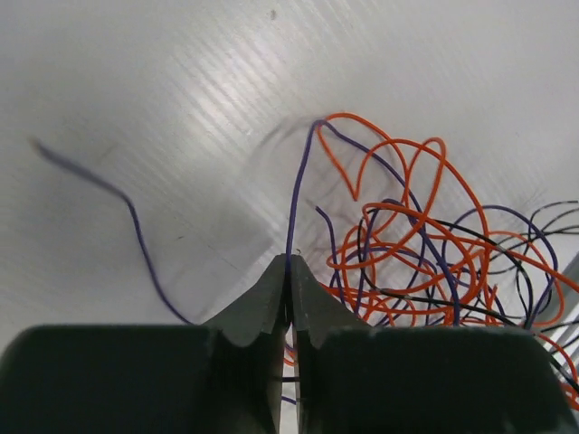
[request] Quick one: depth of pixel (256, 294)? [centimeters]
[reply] ~10 centimeters.
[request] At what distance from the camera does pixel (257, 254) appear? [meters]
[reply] ~0.16 meters.
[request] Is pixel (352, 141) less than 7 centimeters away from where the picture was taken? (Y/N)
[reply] N.
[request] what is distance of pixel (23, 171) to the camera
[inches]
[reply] ~5 inches.
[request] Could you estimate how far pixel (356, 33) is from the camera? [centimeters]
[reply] ~15 centimeters.
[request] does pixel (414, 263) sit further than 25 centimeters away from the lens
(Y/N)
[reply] N.
